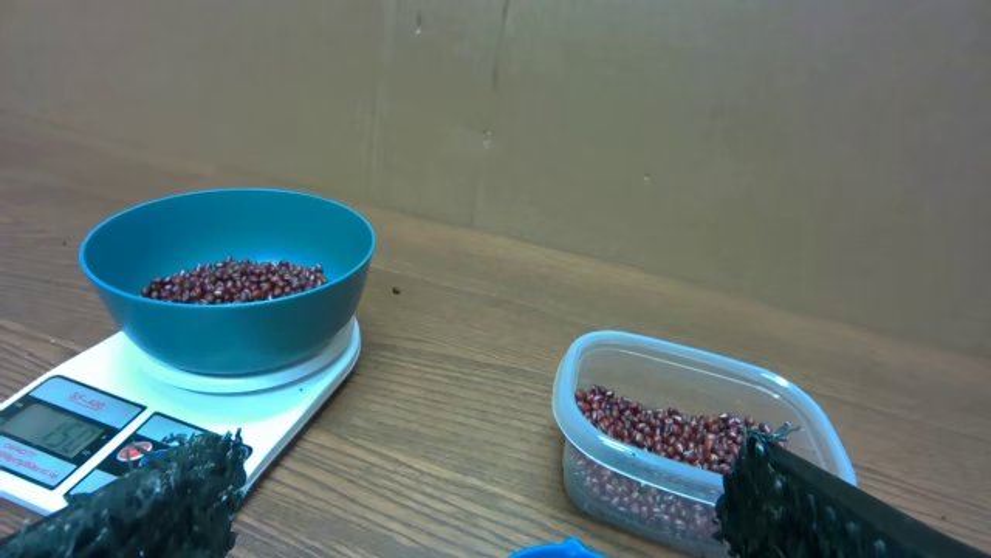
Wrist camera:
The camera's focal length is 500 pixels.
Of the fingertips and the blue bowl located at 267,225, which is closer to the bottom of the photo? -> the fingertips
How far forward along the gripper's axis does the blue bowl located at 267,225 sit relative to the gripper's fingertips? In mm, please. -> 301 mm
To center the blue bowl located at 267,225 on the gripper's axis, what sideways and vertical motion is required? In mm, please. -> 178 mm left; 56 mm down
